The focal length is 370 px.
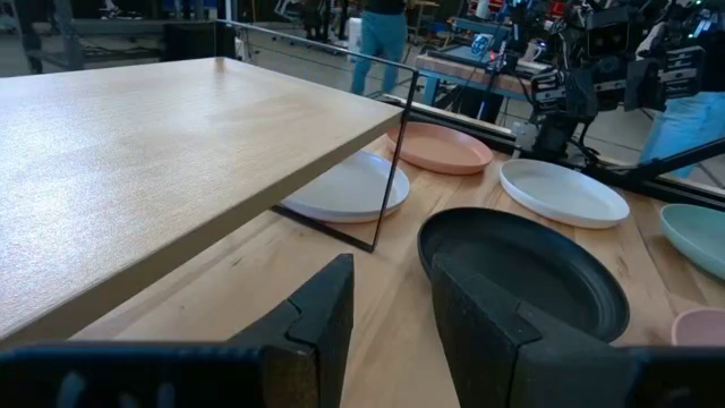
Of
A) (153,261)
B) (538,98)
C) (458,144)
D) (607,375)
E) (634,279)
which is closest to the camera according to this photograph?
(607,375)

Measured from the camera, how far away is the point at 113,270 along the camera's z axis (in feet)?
0.33

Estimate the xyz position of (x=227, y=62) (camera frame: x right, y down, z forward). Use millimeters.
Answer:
(-131, -137, 347)

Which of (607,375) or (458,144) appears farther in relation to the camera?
(458,144)

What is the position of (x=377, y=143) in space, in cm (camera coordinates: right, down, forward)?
(2.2, -11.0, 63.5)

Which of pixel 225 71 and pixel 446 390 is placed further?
pixel 225 71

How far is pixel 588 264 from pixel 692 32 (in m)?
0.31

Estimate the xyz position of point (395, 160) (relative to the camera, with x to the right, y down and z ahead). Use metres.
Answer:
(0.027, -0.041, 0.322)

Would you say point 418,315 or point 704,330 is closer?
point 418,315

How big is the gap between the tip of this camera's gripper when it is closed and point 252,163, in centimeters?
9.7

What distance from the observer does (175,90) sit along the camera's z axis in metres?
0.25

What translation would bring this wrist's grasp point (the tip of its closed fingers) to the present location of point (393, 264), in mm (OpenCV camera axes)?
(18, 37, 253)

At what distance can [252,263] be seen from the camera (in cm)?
33.2

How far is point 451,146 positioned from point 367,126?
0.45 m

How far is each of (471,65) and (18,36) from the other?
3489 mm

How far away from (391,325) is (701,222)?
543 millimetres

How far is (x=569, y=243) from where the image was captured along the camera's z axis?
399mm

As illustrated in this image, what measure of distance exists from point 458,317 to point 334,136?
0.16m

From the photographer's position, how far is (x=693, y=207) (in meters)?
0.55

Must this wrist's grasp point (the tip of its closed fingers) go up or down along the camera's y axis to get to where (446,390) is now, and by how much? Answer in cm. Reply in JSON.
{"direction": "down", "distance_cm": 10.8}

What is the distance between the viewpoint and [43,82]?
22.1 centimetres

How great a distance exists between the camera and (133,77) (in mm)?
259

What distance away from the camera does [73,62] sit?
2.77m

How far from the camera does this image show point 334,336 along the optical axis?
67 mm

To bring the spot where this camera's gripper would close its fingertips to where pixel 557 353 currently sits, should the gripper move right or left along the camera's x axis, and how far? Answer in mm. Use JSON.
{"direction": "right", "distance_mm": 19}

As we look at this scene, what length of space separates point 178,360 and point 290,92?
0.28 meters

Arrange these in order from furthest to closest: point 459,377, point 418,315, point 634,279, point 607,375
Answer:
point 634,279, point 418,315, point 459,377, point 607,375
